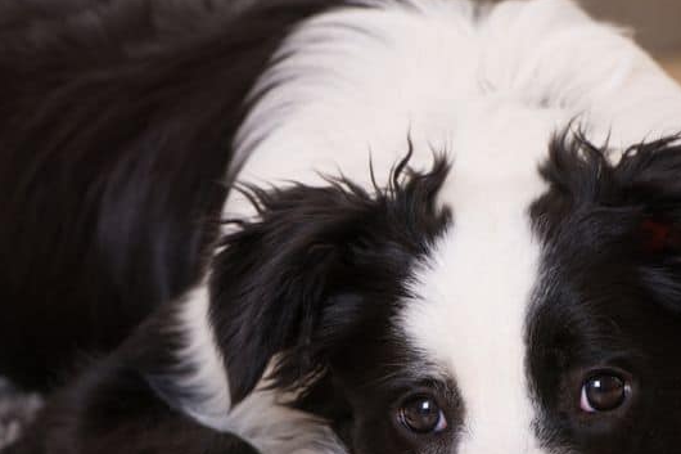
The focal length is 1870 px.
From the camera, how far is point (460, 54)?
2147 millimetres

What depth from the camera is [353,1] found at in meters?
2.33

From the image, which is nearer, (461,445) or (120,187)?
(461,445)

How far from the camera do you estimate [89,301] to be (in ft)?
7.73

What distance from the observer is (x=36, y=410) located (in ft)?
7.58

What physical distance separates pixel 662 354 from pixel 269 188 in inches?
19.5

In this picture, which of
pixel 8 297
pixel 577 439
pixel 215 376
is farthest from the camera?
pixel 8 297

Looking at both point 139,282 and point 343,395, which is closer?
point 343,395

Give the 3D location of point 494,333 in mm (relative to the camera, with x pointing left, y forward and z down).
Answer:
(-140, 1712, 97)

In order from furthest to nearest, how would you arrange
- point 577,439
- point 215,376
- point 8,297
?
1. point 8,297
2. point 215,376
3. point 577,439

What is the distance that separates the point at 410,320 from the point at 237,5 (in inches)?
34.1

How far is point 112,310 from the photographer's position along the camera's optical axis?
2.33 meters

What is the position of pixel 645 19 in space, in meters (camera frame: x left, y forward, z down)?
(-0.80, 4.92, -0.54)

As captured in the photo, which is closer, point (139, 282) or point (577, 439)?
point (577, 439)

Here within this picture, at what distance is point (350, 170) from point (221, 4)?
0.59 metres

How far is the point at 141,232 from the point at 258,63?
0.25 m

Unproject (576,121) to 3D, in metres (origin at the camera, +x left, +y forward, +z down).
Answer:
(-0.25, 1.99, -0.11)

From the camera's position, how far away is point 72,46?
98.7 inches

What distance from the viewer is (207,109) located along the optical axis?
231 centimetres

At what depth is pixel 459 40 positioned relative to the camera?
2.18m

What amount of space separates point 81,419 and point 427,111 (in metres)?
0.51

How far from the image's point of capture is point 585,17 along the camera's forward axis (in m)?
2.28

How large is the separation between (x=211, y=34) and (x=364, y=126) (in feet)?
1.34
